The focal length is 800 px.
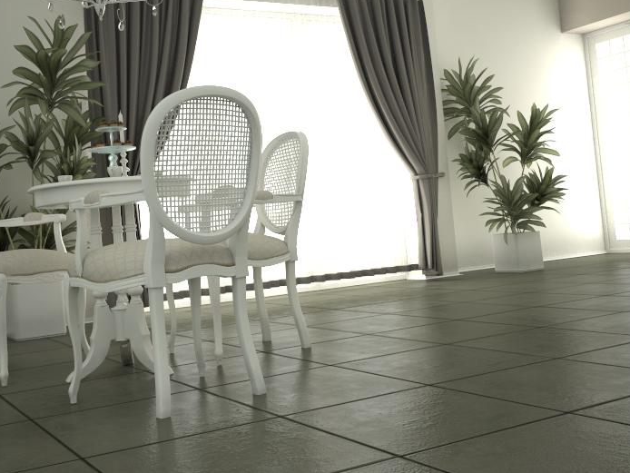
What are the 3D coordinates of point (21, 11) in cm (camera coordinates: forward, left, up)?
(561, 213, 163)

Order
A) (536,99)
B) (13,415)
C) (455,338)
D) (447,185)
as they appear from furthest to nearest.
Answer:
(536,99)
(447,185)
(455,338)
(13,415)

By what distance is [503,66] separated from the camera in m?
8.55

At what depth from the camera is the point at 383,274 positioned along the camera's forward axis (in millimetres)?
7567

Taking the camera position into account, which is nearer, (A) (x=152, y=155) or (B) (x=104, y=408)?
(A) (x=152, y=155)

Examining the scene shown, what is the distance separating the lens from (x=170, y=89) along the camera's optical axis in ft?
19.8

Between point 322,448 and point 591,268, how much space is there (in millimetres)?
5734

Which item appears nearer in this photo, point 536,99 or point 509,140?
point 509,140

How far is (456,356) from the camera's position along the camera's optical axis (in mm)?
3322

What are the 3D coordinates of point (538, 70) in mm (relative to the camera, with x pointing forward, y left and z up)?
(8833, -2444, 1822)

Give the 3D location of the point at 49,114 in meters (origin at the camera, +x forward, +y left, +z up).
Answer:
(5.39, 1.83, 0.84)

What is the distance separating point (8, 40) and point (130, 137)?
111 cm

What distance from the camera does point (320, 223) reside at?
6792 mm

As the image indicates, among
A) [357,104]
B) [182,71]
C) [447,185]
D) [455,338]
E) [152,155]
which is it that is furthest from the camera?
[447,185]

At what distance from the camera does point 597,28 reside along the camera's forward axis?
8.99 m

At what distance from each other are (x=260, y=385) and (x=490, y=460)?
1094 millimetres

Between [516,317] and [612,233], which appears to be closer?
[516,317]

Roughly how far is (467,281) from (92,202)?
15.4ft

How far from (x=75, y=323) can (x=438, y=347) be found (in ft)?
5.16

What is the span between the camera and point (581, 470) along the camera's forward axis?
1.80 meters

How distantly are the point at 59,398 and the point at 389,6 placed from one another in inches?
201

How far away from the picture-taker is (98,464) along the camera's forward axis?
6.87 feet

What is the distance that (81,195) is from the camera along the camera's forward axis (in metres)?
3.16
